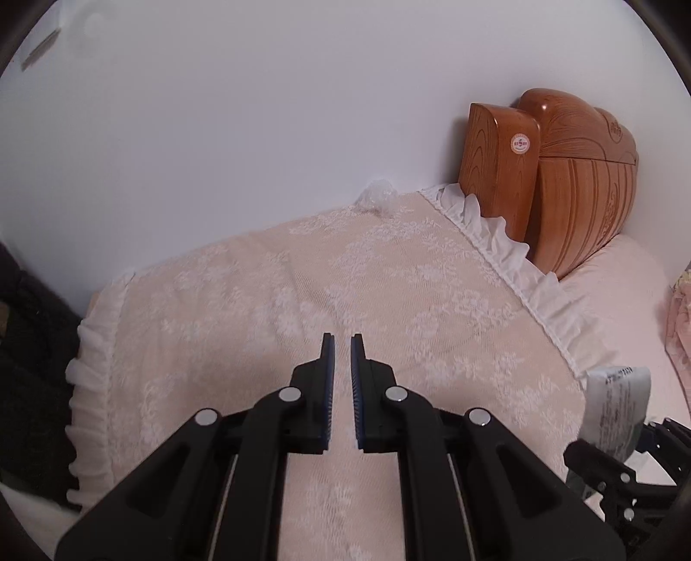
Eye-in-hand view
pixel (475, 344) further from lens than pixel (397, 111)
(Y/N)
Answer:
N.
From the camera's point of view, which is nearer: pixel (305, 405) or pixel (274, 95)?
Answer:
Pixel (305, 405).
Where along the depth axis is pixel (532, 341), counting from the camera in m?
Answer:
About 0.252 m.
